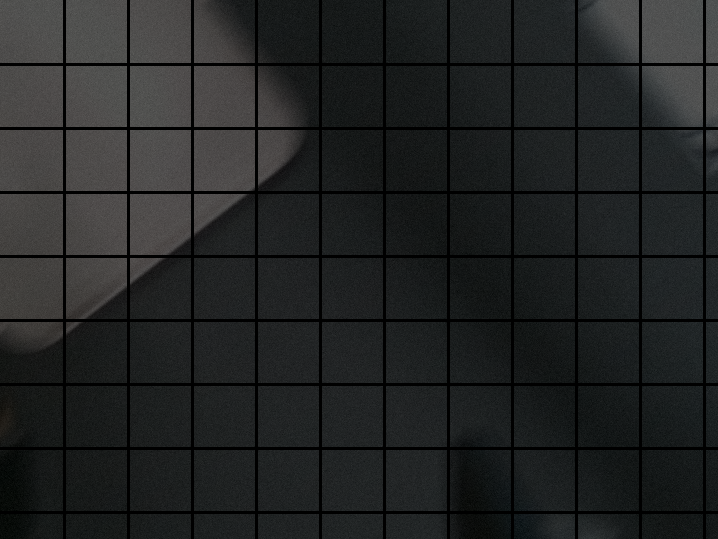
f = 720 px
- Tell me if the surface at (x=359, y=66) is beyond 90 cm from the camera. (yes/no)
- No.
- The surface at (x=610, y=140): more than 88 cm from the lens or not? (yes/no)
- No.
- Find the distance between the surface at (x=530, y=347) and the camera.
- 55.8 cm.
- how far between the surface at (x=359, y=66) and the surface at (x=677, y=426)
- 35.8 cm.
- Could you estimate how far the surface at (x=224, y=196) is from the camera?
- 53.1 cm.
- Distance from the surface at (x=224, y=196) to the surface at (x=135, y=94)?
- 10.4 cm.
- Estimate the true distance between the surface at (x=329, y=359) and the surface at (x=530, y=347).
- 15.0 cm.
